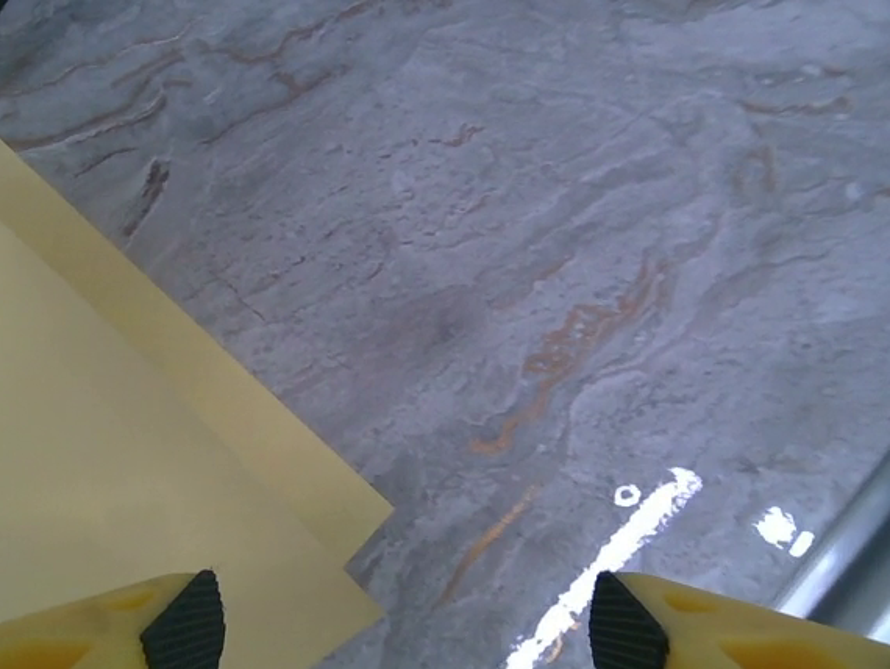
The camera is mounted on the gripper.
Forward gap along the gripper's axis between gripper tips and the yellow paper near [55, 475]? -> 5.9 centimetres
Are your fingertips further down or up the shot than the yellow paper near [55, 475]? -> Down
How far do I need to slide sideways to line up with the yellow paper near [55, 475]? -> Left: 8.9 centimetres
